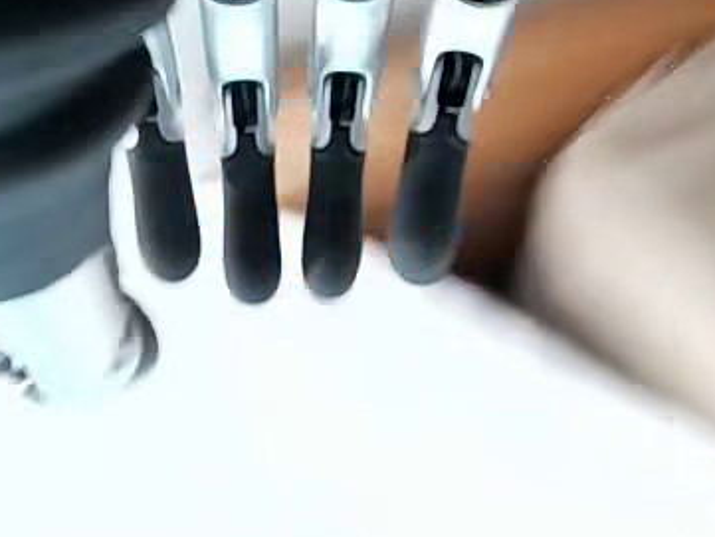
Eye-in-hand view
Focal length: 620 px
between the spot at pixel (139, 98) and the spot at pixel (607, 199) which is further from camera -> The spot at pixel (607, 199).
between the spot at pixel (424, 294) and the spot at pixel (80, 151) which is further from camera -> The spot at pixel (424, 294).
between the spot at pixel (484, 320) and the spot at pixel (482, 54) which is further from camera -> The spot at pixel (484, 320).
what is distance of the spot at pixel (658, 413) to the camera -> Approx. 417 millimetres.
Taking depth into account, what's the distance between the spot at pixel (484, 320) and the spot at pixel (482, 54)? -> Approx. 345 millimetres.
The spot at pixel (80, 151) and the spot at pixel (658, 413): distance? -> Approx. 408 millimetres.
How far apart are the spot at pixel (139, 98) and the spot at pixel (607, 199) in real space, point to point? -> Approx. 404 millimetres.
